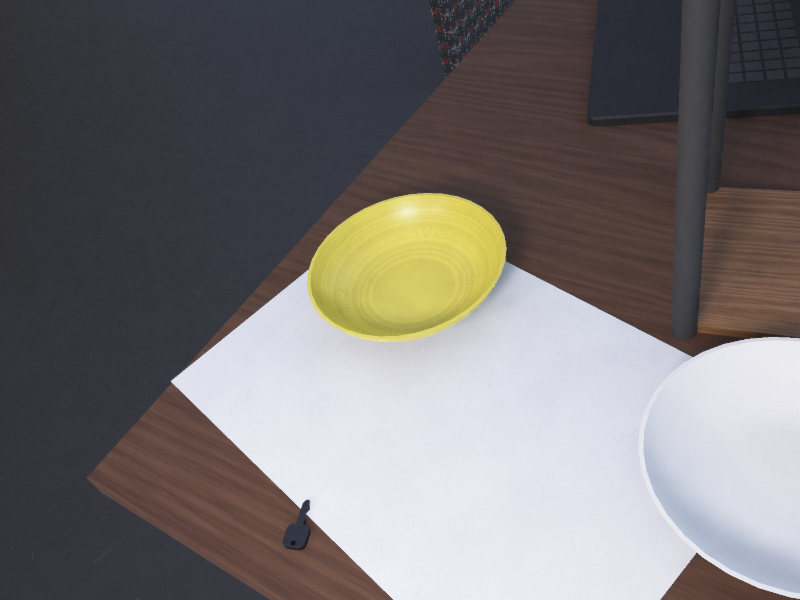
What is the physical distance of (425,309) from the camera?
0.683 metres

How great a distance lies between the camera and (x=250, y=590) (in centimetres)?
137.9

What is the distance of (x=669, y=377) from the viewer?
1.760 feet

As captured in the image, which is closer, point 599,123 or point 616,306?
point 616,306

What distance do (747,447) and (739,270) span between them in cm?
16.4

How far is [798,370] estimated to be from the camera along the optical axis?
53.6 centimetres

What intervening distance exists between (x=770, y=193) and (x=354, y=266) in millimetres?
377

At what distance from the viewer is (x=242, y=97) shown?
2588mm

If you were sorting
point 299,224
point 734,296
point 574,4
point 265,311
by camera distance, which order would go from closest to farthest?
point 734,296 → point 265,311 → point 574,4 → point 299,224

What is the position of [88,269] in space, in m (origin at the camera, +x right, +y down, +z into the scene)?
(-0.864, -0.085, 2.138)

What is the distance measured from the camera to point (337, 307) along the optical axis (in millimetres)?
689

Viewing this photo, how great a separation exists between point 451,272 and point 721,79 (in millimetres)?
273

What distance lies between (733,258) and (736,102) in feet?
0.704

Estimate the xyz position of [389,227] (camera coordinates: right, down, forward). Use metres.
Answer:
(-0.010, -0.070, 0.744)

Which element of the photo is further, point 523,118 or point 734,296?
point 523,118

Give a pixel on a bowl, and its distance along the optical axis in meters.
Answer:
[407,267], 0.724 meters

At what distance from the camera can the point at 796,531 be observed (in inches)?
18.99

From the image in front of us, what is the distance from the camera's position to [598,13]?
3.077 ft
